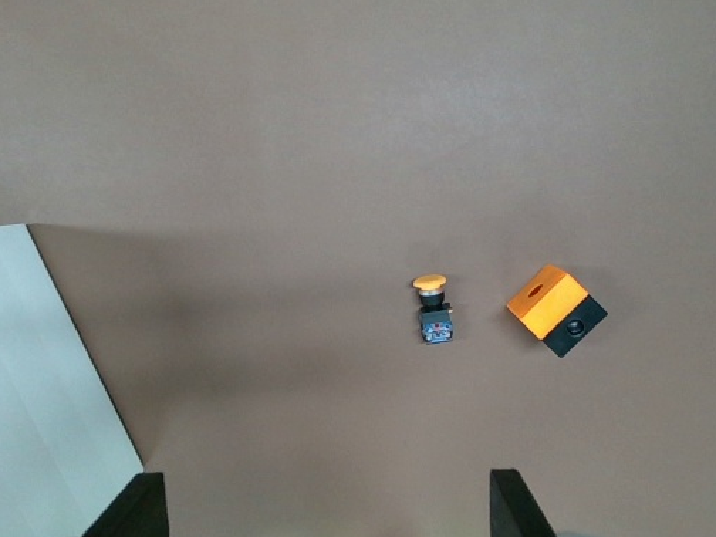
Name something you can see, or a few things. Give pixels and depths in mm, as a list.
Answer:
- orange square block (557,311): 585 mm
- yellow-capped button (432,311): 642 mm

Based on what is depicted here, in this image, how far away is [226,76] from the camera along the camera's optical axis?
0.64m

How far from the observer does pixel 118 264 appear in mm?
678

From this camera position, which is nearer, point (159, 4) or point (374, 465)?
point (159, 4)

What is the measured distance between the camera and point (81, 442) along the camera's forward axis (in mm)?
615

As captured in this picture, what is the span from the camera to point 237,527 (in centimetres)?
72.8

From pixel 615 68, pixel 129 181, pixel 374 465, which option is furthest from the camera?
pixel 374 465

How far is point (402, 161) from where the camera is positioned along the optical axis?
25.22 inches

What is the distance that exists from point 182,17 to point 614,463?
29.56 inches

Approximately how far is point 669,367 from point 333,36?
56.2cm

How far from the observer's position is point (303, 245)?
662mm

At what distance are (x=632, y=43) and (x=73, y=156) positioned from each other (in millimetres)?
658

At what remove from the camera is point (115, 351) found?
696 millimetres

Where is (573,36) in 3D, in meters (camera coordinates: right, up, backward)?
(0.239, 0.258, -0.609)

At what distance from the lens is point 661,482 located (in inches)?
27.09

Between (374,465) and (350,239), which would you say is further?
(374,465)

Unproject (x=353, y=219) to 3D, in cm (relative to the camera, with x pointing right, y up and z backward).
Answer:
(-0.6, 5.8, -65.4)

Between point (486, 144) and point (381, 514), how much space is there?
1.604 ft
